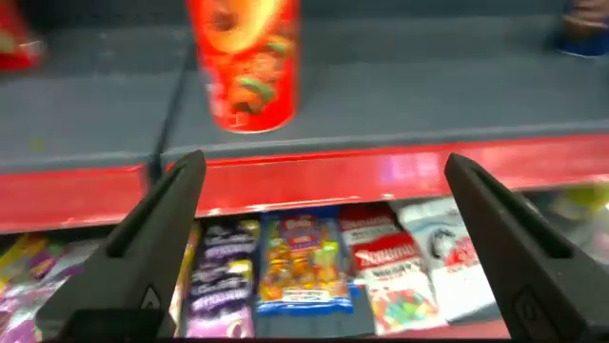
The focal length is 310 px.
| closer to camera (the point at (375, 183) vs the red can near (249, 66)) | The red can near (249, 66). |
| the point at (158, 113) z distance from camera | 27.4 cm. |
| the point at (355, 131) z distance from camera | 26.1 cm. |
| depth at the point at (356, 269) | 57.7 cm. |
| depth to the point at (231, 153) | 25.0 cm. |
| Euclidean distance the point at (231, 153) to the red can near (249, 66) | 6.9 cm. |
| direct distance the point at (158, 113)–the point at (355, 131) | 17.5 cm. |
| depth difference (the point at (523, 13) farther than the point at (492, 84)) | 16.6 cm. |
